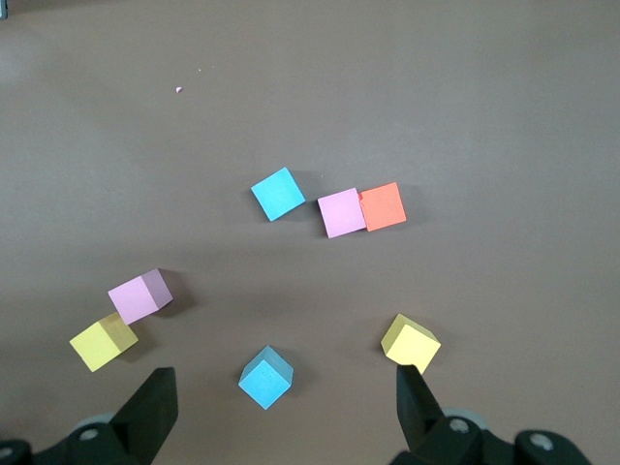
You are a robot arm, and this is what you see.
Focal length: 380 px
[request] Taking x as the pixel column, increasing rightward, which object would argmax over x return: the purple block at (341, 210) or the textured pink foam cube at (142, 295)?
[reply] the purple block
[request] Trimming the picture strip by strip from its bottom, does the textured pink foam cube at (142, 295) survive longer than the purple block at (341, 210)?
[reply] no
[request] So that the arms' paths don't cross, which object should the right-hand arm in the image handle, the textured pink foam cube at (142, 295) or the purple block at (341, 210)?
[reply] the purple block
